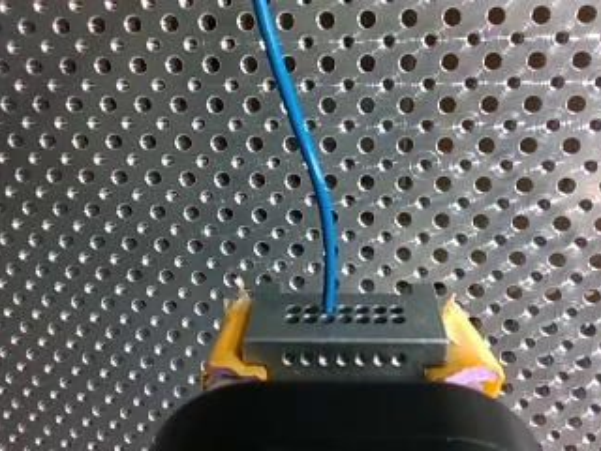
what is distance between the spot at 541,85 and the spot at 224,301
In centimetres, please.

21.0 centimetres

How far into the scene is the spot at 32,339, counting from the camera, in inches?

14.9 inches

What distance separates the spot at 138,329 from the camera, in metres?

0.360 metres

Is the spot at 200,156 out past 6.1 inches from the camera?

Yep

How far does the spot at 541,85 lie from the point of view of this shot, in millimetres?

267 millimetres

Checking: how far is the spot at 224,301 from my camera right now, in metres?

0.341 metres

